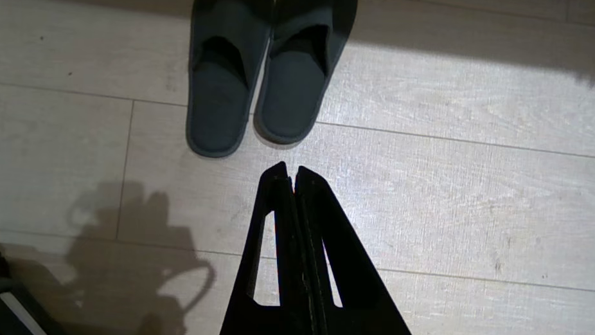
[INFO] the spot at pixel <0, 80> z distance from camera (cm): 53
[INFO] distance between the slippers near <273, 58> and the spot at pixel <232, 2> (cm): 9
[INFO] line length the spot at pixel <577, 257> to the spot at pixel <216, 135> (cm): 56
